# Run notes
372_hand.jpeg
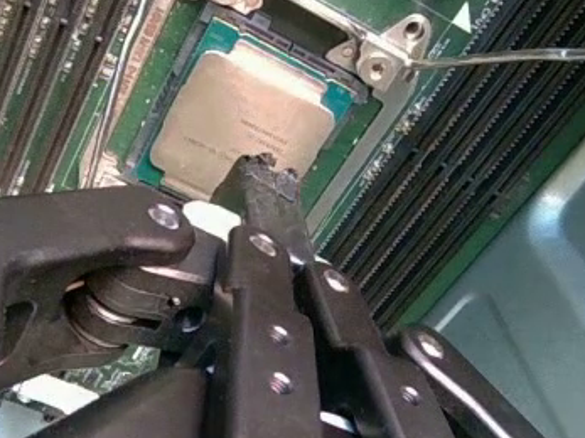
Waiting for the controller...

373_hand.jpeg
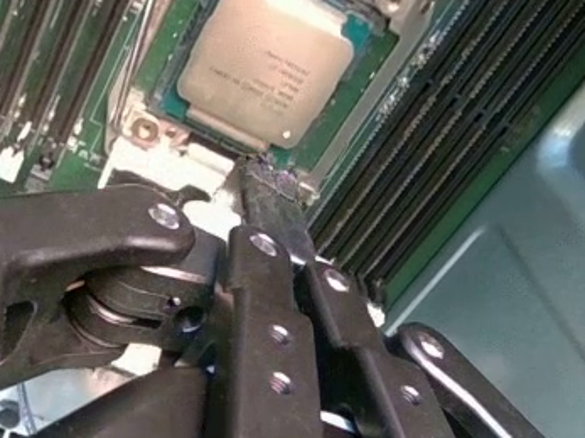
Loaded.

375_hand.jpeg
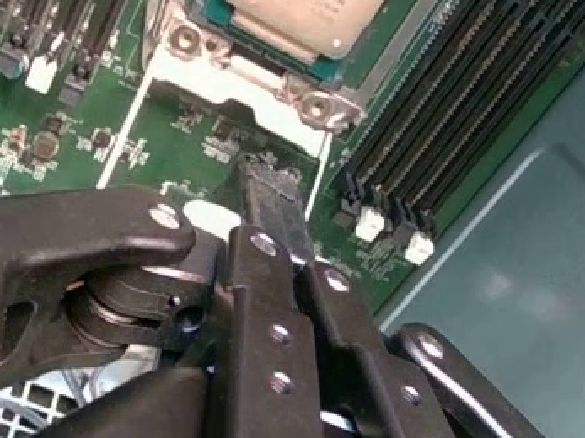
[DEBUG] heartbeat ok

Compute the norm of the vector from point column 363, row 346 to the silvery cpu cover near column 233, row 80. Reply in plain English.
About 12.0 centimetres.
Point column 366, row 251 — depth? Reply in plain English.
Somewhere near 25.6 centimetres.
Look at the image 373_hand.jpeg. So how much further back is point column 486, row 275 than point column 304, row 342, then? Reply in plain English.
It's 13.4 centimetres deeper.
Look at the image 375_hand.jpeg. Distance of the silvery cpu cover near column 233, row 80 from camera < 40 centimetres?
Yes
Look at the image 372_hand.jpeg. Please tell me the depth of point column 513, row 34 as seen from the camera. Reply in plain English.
Estimated at 19.3 centimetres.
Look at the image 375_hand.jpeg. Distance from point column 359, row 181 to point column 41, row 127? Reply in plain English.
Somewhere around 11.0 centimetres.
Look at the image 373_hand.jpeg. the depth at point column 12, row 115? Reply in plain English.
Its depth is about 20.7 centimetres.
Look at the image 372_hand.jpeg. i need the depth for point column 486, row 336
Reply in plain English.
It's about 21.5 centimetres away.
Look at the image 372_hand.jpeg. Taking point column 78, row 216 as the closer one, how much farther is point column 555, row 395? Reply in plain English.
Point column 555, row 395 sits 8.5 centimetres further back.
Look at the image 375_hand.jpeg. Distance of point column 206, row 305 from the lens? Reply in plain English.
Point column 206, row 305 sits about 11.3 centimetres away.
